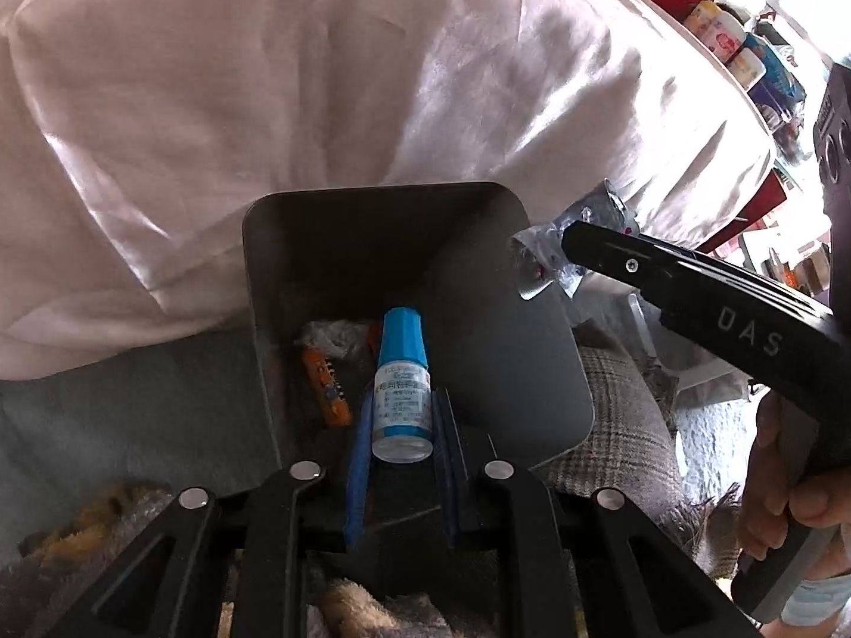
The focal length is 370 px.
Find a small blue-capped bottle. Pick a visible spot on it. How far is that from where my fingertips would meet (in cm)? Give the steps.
Where the fingertips would meet: at (404, 404), depth ≈ 13.1 cm
Small blue-capped bottle: at (401, 383), depth ≈ 11.4 cm
Forward = object depth − fingertip depth = 11.4 − 13.1 = -1.7 cm
Right of the fingertips ≈ -0.1 cm
Down from the fingertips ≈ -1.1 cm
Distance = √(forward² + right² + down²) = √((-1.7)² + (-0.1)² + (-1.1)²) = 2.0 cm
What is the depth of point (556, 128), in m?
0.180
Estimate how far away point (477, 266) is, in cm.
29.9
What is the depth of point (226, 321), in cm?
27.7
